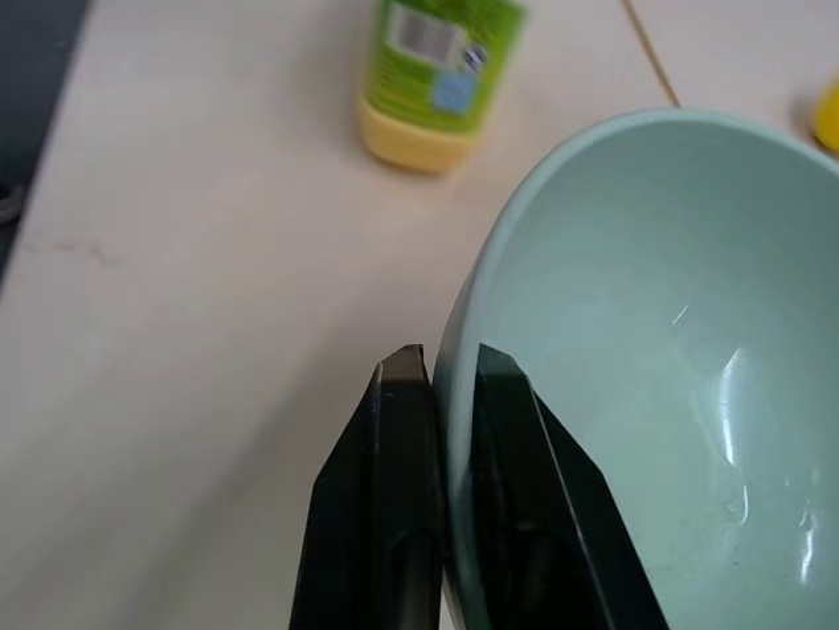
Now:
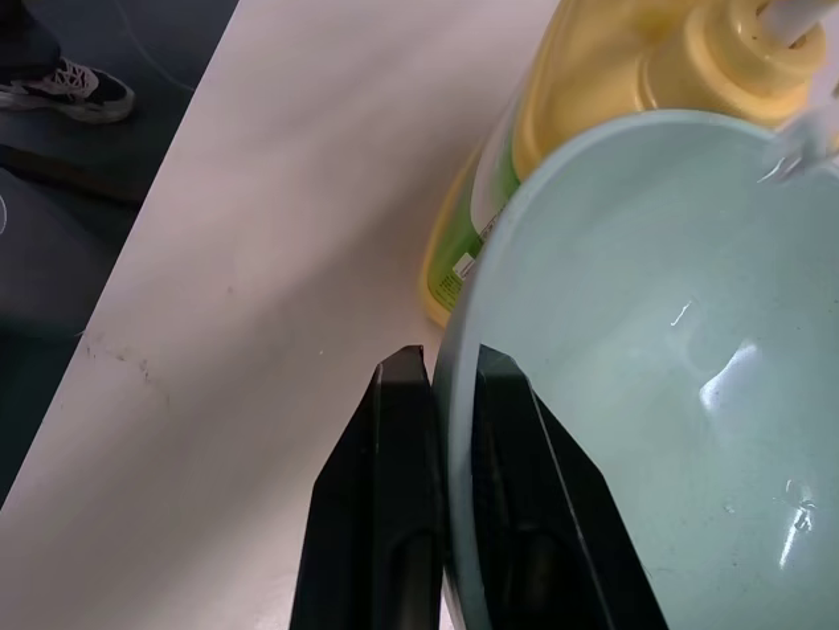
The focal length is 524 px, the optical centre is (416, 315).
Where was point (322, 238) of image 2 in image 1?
[211, 64]
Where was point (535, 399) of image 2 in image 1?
on the gripper
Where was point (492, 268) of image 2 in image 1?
moved
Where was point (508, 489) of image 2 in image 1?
on the gripper
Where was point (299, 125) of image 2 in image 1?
out of view
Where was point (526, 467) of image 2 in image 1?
on the gripper
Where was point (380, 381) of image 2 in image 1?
on the gripper
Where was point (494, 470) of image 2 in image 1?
on the gripper
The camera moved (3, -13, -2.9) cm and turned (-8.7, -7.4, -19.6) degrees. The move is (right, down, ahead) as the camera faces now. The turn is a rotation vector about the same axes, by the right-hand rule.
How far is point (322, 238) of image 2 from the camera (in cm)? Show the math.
Same point in image 1: (211, 64)
Lens distortion: small
Without the rotation = (211, 64) rotated by (8.7, 7.4, 19.6) degrees = (383, -79)
Disparity in y = -79 − 238 = -317 px
Pixels from centre = -79 − 315 = -394 px
Depth = (focal length × move down − pixels from centre × move ahead) ÷ disparity = (524 × (-13) − (-394) × (-2.9)) ÷ (-317) = (-6812 − 1142.6) ÷ (-317) = -7954.6 ÷ (-317) = 25.1 cm
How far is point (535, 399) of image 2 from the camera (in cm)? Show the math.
Same point in image 1: it moves with the camera, so can't triangulate
Depth ≈ 7.3 cm
